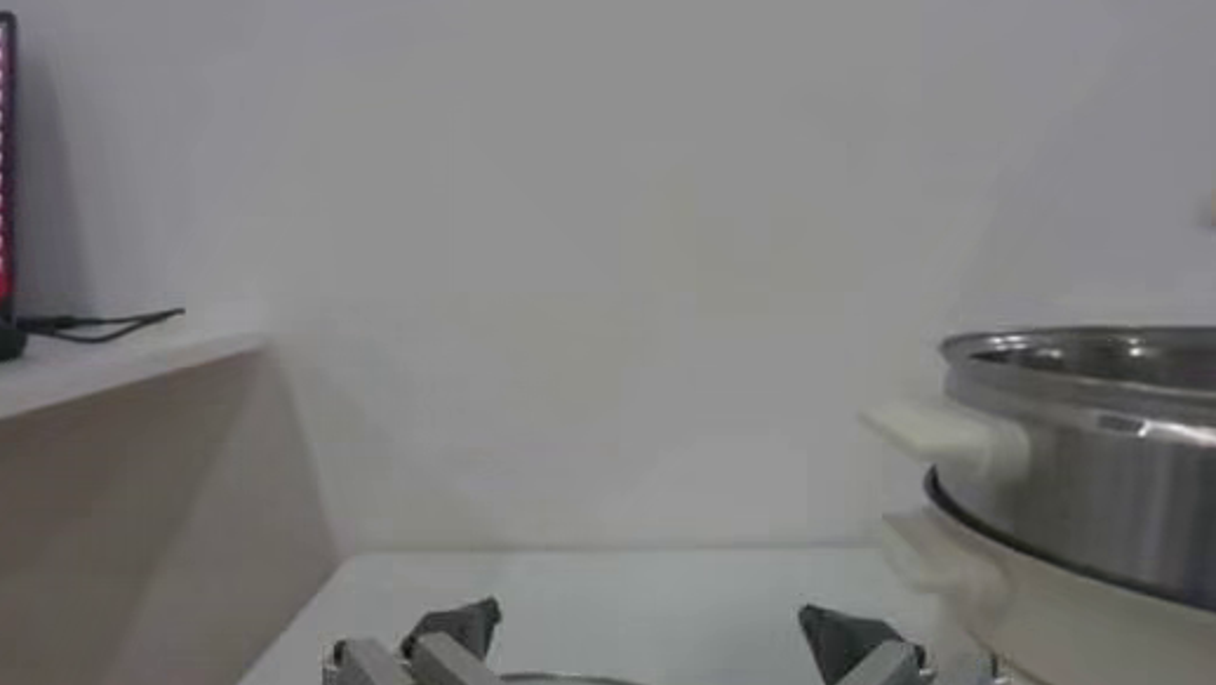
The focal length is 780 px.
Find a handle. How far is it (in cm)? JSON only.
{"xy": [972, 443], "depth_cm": 31.9}
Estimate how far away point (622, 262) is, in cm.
65.9
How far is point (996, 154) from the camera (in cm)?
63.8
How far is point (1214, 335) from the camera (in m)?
0.446
